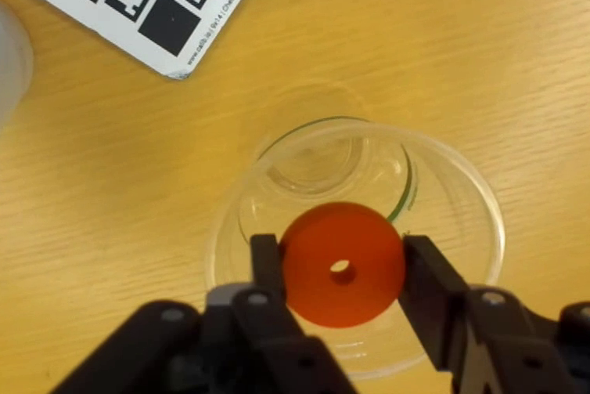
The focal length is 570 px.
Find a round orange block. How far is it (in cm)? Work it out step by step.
Location: (341, 246)
Endpoints: (334, 203), (352, 326)
Span in the image = sqrt((352 - 334)^2 + (326 - 203)^2) = 124 px
Physical span: about 3.6 cm
Depth = focal length * physical span / span in the image = 570 * 3.6 / 124 = 16.5 cm
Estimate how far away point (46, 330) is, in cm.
32.9
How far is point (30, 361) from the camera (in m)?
0.338
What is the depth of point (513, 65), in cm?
26.5
